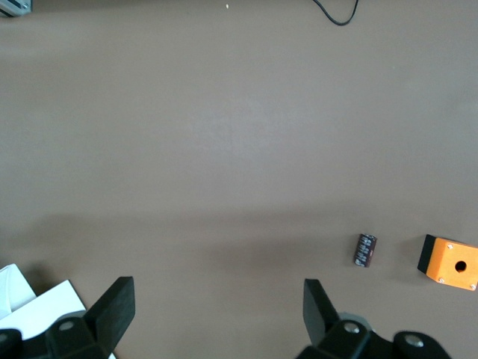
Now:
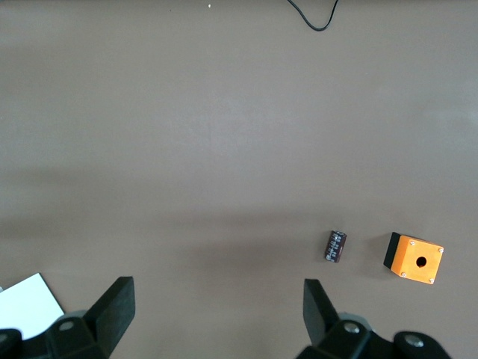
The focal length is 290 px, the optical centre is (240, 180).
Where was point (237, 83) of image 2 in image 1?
[257, 84]
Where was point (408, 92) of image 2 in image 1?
[440, 85]
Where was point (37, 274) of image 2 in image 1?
[66, 281]
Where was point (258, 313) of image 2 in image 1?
[285, 319]
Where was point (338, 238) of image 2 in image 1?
[368, 242]
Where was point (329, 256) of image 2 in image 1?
[359, 261]
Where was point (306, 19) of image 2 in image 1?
[328, 13]
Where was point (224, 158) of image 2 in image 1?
[246, 162]
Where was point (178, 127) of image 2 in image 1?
[199, 131]
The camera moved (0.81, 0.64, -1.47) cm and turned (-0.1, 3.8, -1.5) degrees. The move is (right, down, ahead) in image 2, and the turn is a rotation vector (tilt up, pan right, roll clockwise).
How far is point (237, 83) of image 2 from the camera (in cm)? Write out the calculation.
Same point in image 1: (257, 84)
Lens distortion: small
With the camera's turn undone = (257, 84) rotated by (0.1, -3.8, 1.5) degrees = (240, 84)
Parallax in x = 240 - 237 = 3 px, too small to triangulate
Estimated depth ~ 60.0 cm
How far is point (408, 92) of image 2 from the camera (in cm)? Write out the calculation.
Same point in image 1: (440, 85)
Lens distortion: small
With the camera's turn undone = (440, 85) rotated by (0.1, -3.8, 1.5) degrees = (415, 93)
Parallax in x = 415 - 408 = 7 px, too small to triangulate
Estimated depth ~ 60.5 cm
